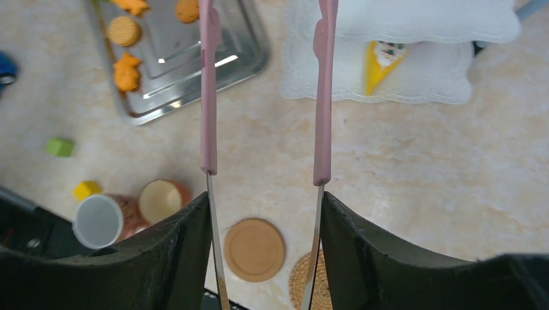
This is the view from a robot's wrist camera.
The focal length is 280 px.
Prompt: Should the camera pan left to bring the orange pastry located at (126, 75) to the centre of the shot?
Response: Yes

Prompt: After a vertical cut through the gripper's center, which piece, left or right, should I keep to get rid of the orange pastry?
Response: Right

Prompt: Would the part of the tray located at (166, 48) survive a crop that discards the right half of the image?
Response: Yes

